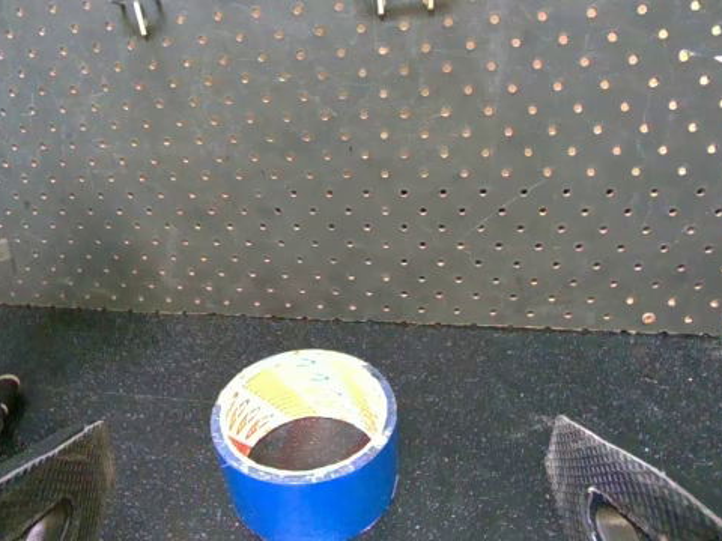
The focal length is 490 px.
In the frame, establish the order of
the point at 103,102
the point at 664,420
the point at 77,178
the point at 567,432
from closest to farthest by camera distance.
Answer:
the point at 567,432 < the point at 664,420 < the point at 103,102 < the point at 77,178

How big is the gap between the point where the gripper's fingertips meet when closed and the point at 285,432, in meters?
0.206

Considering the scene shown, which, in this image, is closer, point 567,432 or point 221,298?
point 567,432

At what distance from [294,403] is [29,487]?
21.9 centimetres

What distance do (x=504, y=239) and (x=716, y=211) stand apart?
4.89 inches

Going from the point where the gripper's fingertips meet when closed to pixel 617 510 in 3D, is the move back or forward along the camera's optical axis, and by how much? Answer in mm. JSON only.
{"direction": "back", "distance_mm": 21}

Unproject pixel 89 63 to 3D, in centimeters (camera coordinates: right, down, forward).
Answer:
(-18.6, -14.2, 32.6)

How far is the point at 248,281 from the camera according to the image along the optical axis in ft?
1.250

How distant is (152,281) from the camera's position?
394 millimetres

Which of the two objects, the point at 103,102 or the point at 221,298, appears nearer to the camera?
the point at 103,102

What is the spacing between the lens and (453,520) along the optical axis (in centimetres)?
24.1

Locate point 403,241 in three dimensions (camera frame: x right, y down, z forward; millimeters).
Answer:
(29, -21, 350)

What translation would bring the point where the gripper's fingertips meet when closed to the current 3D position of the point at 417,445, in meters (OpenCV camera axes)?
(0.038, 0.068, 0.181)

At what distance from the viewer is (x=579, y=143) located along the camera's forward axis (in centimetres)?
30.7

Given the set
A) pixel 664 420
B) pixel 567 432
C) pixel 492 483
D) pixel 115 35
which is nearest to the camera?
pixel 567 432

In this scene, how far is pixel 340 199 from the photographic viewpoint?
343 mm

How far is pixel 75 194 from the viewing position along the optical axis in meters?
0.369

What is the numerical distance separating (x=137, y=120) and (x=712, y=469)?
0.403m

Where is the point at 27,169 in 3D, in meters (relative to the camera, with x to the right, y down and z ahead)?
(-0.259, -0.079, 0.366)

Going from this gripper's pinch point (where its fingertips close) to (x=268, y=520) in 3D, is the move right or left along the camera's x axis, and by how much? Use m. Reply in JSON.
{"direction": "left", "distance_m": 0.036}

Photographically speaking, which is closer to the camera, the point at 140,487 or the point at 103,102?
the point at 140,487

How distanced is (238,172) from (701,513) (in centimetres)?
32.4

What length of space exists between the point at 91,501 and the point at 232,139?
0.284 meters

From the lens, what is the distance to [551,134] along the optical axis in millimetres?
307

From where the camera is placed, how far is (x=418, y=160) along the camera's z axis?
32.4 cm

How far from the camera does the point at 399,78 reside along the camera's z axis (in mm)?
305

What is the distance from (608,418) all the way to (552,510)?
7.5 centimetres
